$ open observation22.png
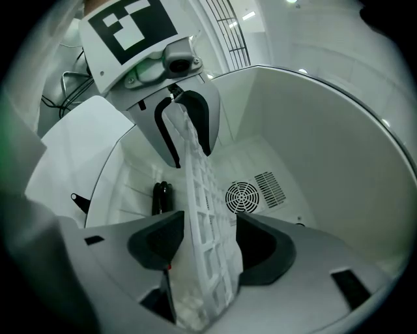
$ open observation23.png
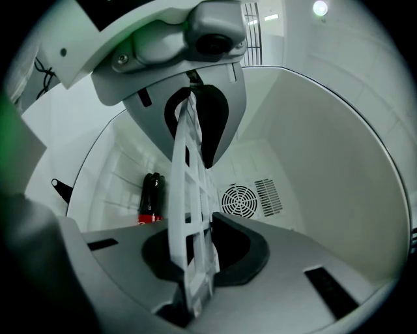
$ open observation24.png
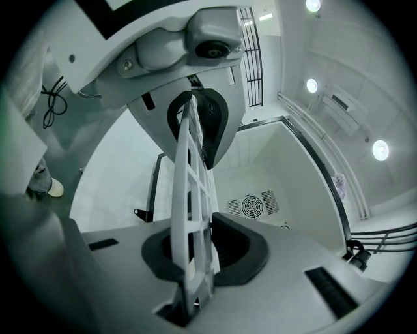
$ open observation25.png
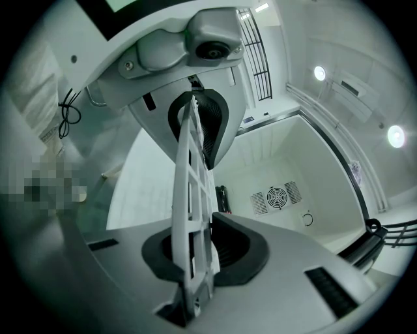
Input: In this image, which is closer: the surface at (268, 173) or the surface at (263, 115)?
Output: The surface at (268, 173).
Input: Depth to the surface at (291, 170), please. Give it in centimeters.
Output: 35.0 centimeters.
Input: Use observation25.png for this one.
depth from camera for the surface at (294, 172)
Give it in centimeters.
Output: 33.9 centimeters.
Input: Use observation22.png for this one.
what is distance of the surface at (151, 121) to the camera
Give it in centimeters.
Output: 9.2 centimeters.
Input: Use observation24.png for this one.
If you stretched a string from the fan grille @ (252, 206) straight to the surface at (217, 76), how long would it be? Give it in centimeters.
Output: 38.2 centimeters.
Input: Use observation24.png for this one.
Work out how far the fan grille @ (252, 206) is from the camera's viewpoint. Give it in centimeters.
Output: 33.1 centimeters.
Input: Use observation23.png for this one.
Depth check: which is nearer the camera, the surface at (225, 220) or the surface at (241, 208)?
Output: The surface at (225, 220).
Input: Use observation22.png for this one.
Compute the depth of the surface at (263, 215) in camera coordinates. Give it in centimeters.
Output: 18.8 centimeters.
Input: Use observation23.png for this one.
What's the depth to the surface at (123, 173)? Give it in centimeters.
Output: 19.2 centimeters.
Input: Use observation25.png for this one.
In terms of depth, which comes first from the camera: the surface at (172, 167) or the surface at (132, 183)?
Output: The surface at (132, 183).
